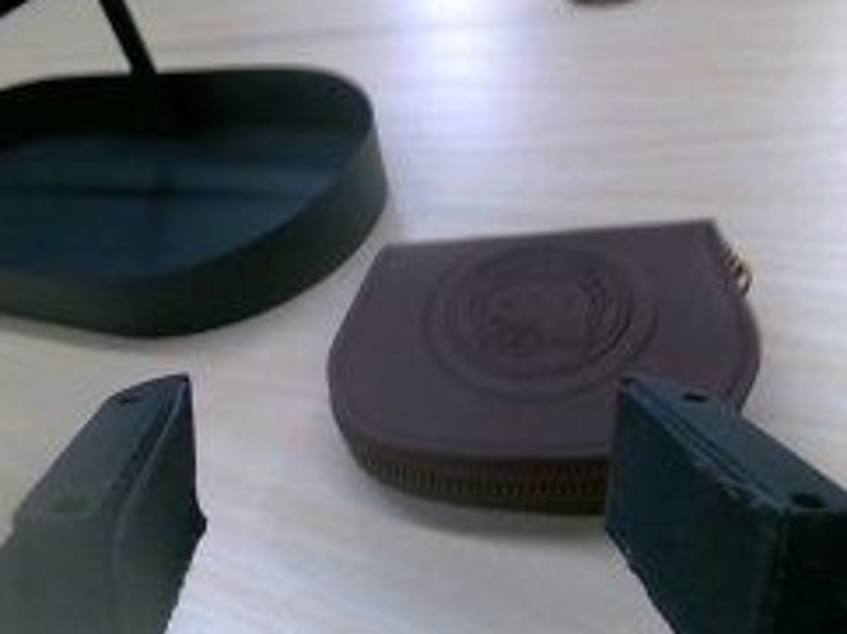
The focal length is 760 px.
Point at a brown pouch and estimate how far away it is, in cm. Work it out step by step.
Location: (495, 331)
Opposite edges: (330, 391), (759, 358)
Size in the image = √((759 - 330)² + (391 - 358)²) = 430 px
True size ≈ 10.5 cm
Depth = focal length · true size / size in the image = 760 · 10.5 / 430 = 18.6 cm
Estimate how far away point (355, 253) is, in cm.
29.0
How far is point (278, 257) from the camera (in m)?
0.266
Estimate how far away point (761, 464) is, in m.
0.075
